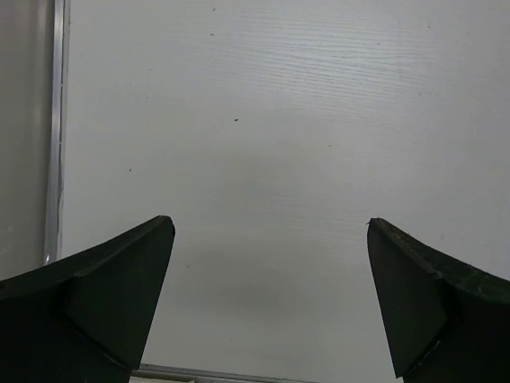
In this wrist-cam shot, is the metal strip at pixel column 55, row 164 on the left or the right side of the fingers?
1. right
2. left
2.
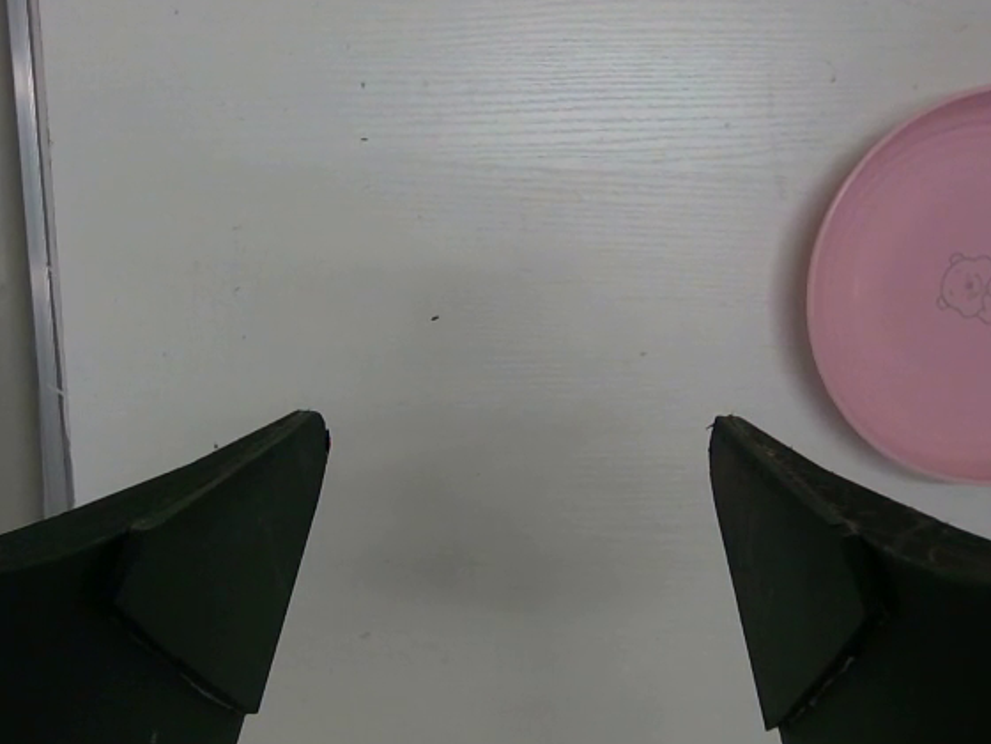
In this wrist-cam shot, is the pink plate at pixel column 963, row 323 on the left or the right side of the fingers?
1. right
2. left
1.
